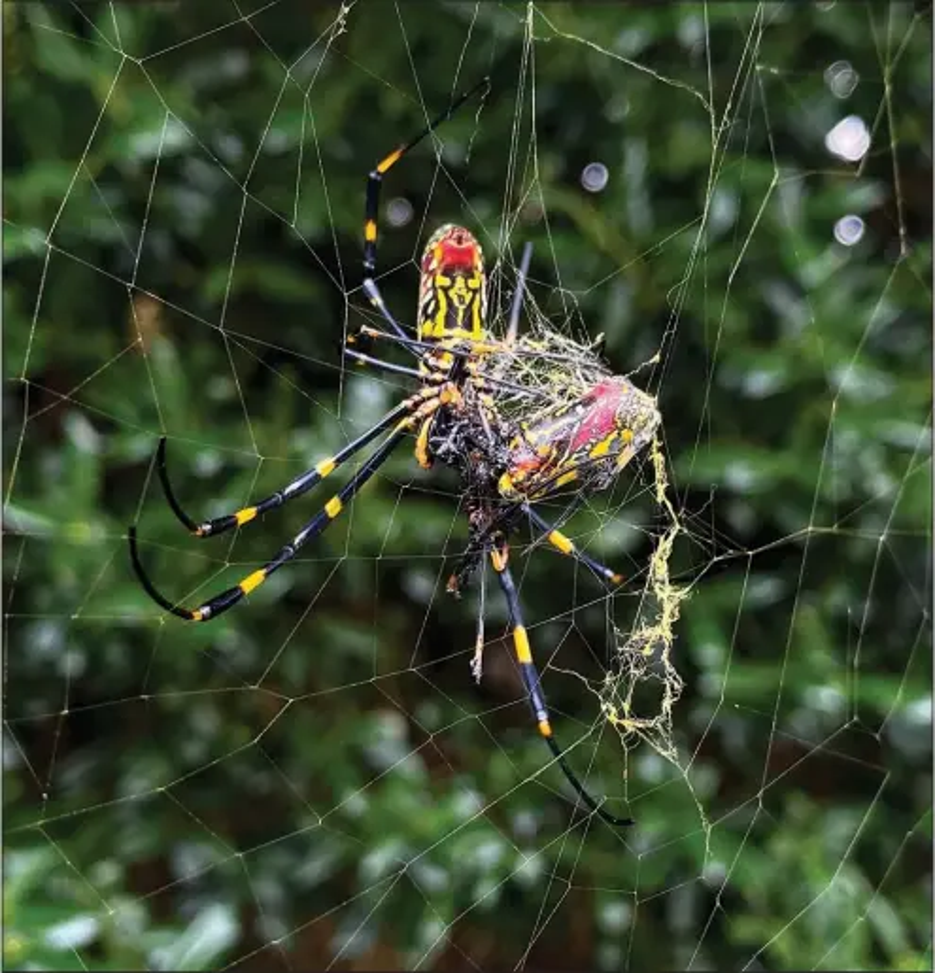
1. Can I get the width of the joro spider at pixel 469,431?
approximately 48 mm
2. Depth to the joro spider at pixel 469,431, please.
approximately 157 mm
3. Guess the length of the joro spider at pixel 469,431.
approximately 72 mm
